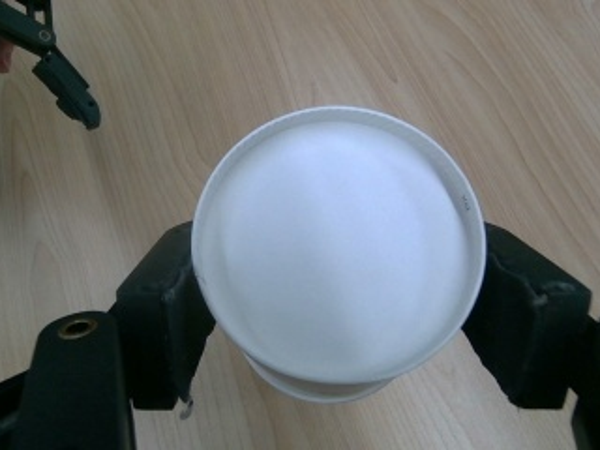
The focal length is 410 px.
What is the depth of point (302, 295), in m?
0.072
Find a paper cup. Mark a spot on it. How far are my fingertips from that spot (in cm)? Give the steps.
Where the fingertips would meet: pixel (331, 248), depth ≈ 11.2 cm
Paper cup: pixel (340, 229), depth ≈ 7.5 cm
Ahead = object depth - fingertip depth = 7.5 - 11.2 = -3.7 cm
Right of the fingertips ≈ -0.1 cm
Down from the fingertips ≈ -0.6 cm
Distance = √(ahead² + right² + down²) = √((-3.7)² + (-0.1)² + (-0.6)²) = 3.7 cm
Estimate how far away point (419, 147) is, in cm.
7.7
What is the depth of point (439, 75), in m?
0.306
